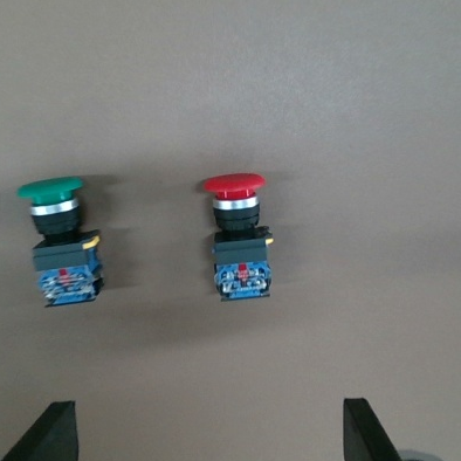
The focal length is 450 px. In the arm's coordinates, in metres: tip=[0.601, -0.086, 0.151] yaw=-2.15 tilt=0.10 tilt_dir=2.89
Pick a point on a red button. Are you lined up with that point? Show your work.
Red button: pixel (241, 185)
Where the gripper would land: (214, 288)
Gap right in the picture ≈ 0.019 m
Gap up in the picture ≈ 0.068 m
Picture right, in the arm's axes = (cos(yaw), sin(yaw)) = (cos(-2.15), sin(-2.15)) = (-0.547, -0.837)
Picture up, in the arm's axes = (-sin(yaw), cos(yaw)) = (0.837, -0.547)
Move = gap right × picture right + gap up × picture up = 0.019 × (-0.547, -0.837) + 0.068 × (0.837, -0.547) = (0.047, -0.053) m
Target = tip + move = (0.601, -0.086) + (0.047, -0.053) = (0.648, -0.139) m
Distance to move = √(0.047² + (-0.053)²) = 0.071 m
Lined up (within 0.02 m)? 0.071 ≥ 0.02, so no
